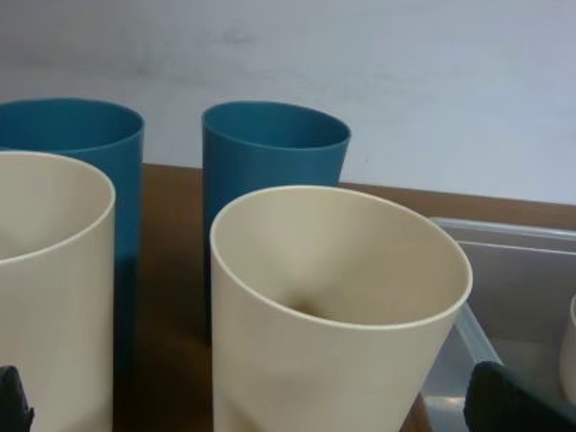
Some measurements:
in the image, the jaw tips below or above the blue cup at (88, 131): below
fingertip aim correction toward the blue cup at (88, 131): left: 10.0 cm, then up: 0.1 cm
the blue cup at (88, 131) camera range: 28.2 cm
